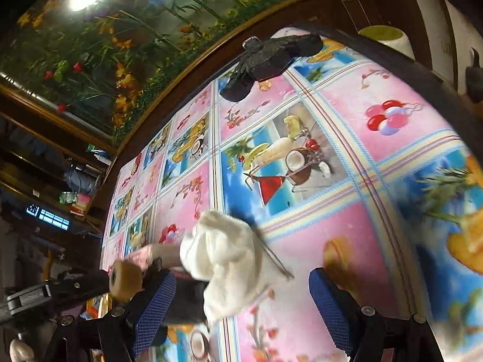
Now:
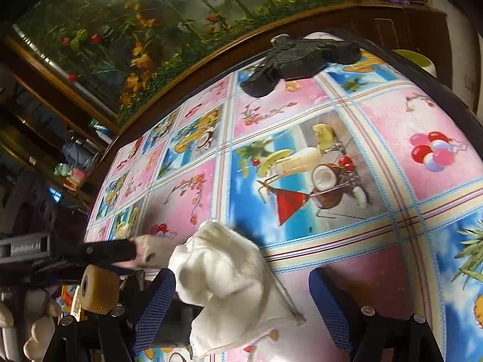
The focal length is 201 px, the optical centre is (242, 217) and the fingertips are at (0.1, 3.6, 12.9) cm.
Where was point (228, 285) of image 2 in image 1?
[227, 256]
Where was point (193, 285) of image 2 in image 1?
[200, 263]
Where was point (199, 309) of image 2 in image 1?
[208, 282]
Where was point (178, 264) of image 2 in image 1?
[186, 249]
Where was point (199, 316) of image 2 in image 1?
[208, 287]
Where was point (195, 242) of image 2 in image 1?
[198, 227]
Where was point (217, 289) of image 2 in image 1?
[219, 261]
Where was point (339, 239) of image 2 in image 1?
[311, 206]
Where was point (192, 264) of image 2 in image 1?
[197, 246]
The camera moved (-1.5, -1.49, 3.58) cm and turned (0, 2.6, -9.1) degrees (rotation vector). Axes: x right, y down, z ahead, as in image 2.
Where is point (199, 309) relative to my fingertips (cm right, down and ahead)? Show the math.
Same point in image 1: (208, 282)
Lens distortion: too large to triangulate
Estimated depth ≈ 14.2 cm
Right of the camera ≈ -3.3 cm
Down from the camera ≈ 7.2 cm
Offset = (right, down, depth) - fingertips = (-3.3, 7.2, 14.2) - (0.1, 3.6, 12.9) = (-3.4, 3.6, 1.3) cm
Between the fingers? no
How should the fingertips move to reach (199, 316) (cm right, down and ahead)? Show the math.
Same point in image 1: (208, 287)
Lens distortion: too large to triangulate
Estimated depth ≈ 12.2 cm
Right of the camera ≈ -2.9 cm
Down from the camera ≈ 6.7 cm
Offset = (right, down, depth) - fingertips = (-2.9, 6.7, 12.2) - (0.1, 3.6, 12.9) = (-3.0, 3.1, -0.7) cm
Between the fingers? no
